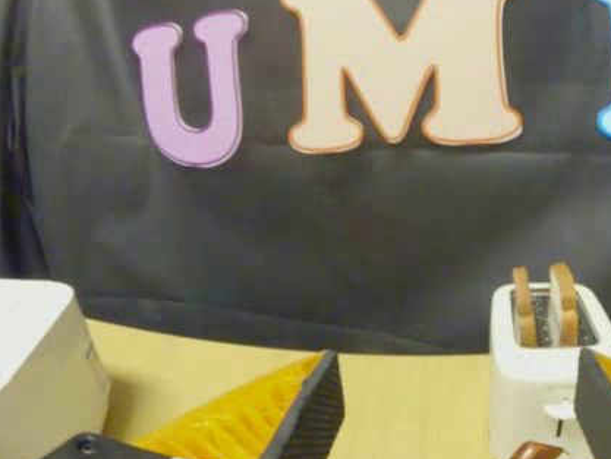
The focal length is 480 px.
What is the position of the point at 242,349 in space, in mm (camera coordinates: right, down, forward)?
(-113, 221, 760)

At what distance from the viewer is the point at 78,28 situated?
84.9 centimetres

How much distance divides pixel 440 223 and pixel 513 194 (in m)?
0.129

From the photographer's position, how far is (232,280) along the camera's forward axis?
900 mm

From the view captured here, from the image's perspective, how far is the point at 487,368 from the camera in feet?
2.010

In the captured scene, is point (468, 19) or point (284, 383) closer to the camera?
point (284, 383)

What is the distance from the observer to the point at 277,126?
0.784 m

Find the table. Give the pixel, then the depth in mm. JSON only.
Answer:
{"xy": [408, 424], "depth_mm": 531}

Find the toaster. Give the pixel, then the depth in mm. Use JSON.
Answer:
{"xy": [547, 365], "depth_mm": 357}

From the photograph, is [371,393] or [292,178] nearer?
[371,393]

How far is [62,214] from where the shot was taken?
96.8 centimetres

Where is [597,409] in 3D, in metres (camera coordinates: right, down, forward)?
(0.076, 0.062, 0.108)

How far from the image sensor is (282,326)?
89.5 centimetres

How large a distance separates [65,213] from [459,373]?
2.831 feet

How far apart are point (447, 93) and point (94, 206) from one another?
2.463 feet

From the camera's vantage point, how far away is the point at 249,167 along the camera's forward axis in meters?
0.824

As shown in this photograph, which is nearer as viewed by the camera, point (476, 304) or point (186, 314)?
point (476, 304)

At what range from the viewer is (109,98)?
2.890 feet

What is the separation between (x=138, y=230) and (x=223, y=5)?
51.2 centimetres
